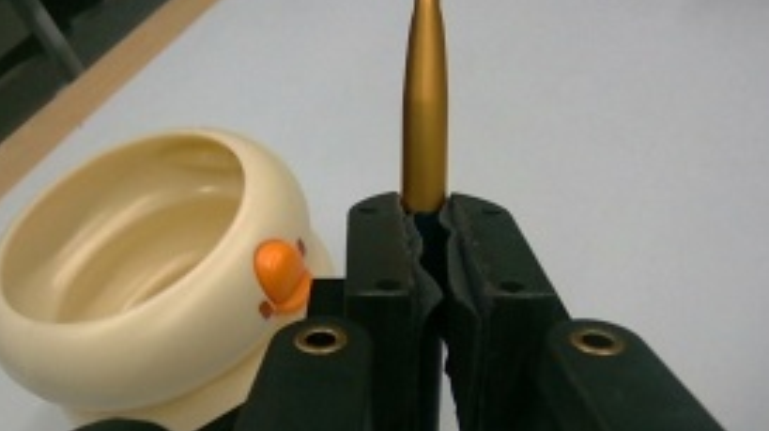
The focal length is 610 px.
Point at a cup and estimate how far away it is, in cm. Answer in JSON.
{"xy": [133, 280], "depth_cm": 24.2}
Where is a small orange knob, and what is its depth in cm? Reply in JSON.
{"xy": [280, 271], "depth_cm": 16.6}
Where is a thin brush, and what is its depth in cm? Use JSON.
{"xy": [429, 91], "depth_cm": 10.6}
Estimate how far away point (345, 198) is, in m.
0.318
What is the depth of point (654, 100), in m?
0.314
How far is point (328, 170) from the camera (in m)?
0.336
